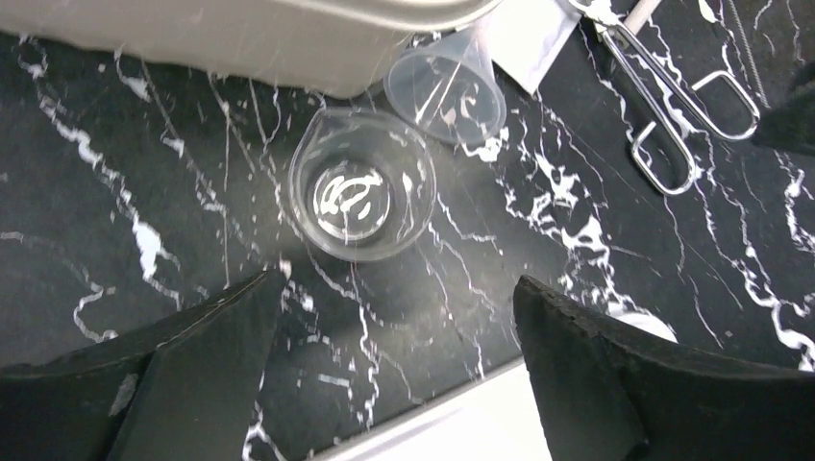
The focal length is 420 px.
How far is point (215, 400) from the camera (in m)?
0.106
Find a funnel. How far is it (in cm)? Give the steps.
Pixel: (445, 96)
Endpoints: (426, 47), (465, 143)
Span in the image = √((465 − 426)² + (143 − 47)²) = 104 px
Real span ≈ 5.6 cm
Distance from the camera = focal length × real span / span in the image = 420 × 5.6 / 104 = 22.6 cm
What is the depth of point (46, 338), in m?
0.198
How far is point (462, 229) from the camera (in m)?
0.239
